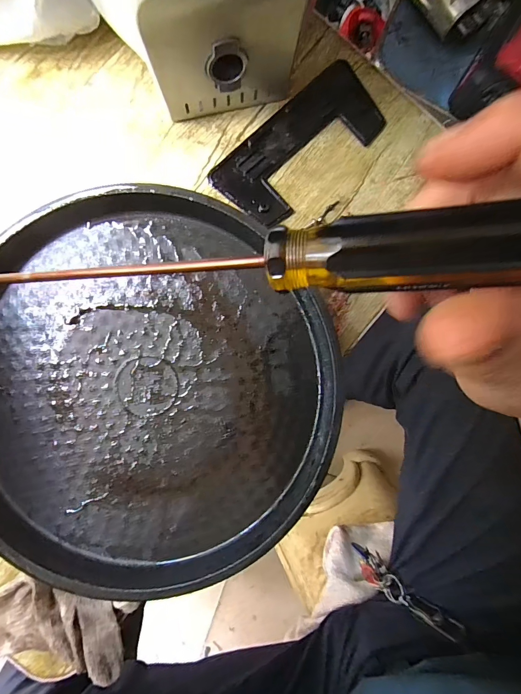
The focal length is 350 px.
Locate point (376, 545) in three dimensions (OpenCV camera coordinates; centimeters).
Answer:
(18.3, 31.2, 55.1)

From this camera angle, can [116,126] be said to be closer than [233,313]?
No

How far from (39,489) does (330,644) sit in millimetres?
410

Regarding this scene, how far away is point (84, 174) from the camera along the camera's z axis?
337 mm

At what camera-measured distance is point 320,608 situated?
519mm

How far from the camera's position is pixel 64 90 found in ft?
1.116

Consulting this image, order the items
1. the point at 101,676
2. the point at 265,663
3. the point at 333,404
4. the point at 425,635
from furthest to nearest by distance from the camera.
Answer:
the point at 265,663, the point at 425,635, the point at 101,676, the point at 333,404

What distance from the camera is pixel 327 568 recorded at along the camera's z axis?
0.534 m

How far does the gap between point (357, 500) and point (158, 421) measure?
0.532 m

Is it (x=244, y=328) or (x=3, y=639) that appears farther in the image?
(x=3, y=639)

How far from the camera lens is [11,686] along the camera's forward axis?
13.41 inches

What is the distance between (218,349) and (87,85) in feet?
0.962

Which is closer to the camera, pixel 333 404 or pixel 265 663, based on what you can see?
pixel 333 404

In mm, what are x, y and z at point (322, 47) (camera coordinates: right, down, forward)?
(62, -301, 352)

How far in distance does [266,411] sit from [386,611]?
33.9cm

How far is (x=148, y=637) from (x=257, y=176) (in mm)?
1000

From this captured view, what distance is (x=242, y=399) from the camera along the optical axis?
282 mm

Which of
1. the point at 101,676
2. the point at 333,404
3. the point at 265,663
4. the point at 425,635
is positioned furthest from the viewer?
the point at 265,663

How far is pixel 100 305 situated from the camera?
282mm

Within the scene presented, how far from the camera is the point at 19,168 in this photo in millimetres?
335

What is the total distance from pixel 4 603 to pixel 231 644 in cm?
68.9

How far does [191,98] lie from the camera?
0.316m

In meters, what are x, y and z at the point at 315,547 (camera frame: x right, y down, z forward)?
(0.095, 0.348, 0.609)
